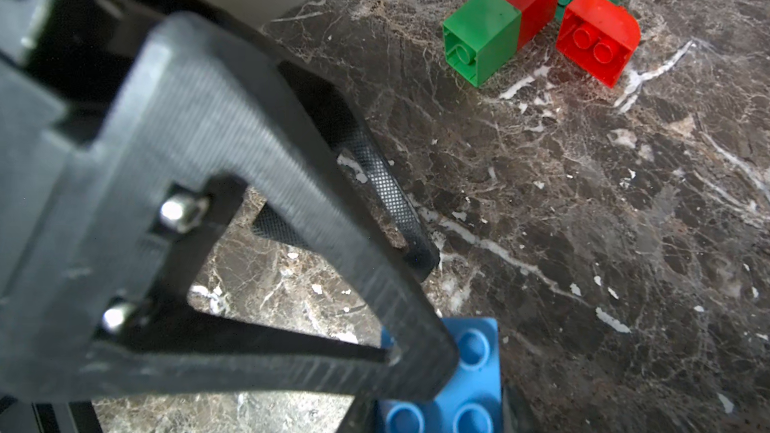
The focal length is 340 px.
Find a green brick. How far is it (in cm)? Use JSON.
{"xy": [479, 29], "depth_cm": 20.4}
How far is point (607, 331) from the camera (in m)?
0.175
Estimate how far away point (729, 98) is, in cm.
20.7
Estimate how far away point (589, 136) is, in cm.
21.0
